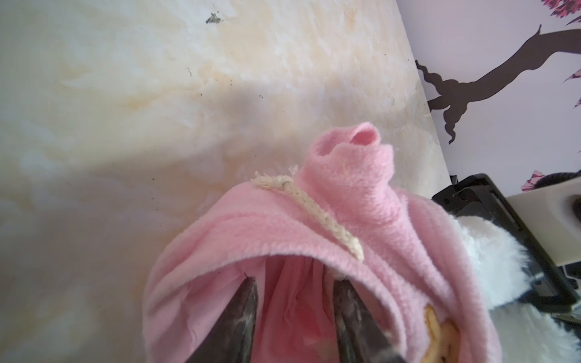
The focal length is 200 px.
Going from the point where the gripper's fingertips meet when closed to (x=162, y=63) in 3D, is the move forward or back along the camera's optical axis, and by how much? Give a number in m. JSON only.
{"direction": "forward", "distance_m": 0.026}

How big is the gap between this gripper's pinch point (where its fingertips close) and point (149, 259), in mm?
72

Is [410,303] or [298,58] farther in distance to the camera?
[298,58]

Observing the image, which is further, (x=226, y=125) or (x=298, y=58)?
(x=298, y=58)

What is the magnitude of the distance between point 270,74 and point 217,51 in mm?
47

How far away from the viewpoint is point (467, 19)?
503mm

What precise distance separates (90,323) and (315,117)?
0.651 ft

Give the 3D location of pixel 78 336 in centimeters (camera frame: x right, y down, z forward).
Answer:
(-8.6, 6.1, 8.2)

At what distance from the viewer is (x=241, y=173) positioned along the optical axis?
0.466ft

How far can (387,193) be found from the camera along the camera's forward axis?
84 mm

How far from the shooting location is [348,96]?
0.263m

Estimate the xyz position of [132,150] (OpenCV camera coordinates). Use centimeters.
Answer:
(-8.2, -1.0, 10.3)

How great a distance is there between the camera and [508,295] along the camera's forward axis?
0.120 m

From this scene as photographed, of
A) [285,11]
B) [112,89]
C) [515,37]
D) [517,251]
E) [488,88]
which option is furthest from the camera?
[488,88]

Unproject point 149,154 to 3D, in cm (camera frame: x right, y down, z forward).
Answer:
(-7.7, -0.9, 10.8)

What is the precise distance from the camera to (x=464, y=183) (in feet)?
0.598

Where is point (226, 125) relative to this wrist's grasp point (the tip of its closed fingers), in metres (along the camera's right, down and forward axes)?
(-0.046, -0.081, 0.046)

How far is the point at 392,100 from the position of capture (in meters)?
0.372

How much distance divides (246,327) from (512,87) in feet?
2.432

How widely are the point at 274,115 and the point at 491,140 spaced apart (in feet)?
2.236

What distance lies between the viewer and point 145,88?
112 mm

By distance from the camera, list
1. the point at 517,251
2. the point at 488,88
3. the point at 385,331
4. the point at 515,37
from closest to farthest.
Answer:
the point at 385,331 < the point at 517,251 < the point at 515,37 < the point at 488,88

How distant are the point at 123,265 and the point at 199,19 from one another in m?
0.148

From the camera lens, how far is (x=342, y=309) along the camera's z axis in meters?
0.075

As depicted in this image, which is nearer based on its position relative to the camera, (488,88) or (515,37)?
(515,37)

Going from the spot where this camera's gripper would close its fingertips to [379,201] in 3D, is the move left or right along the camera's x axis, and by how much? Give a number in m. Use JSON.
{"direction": "right", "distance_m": 0.036}

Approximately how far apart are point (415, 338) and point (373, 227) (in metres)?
0.043
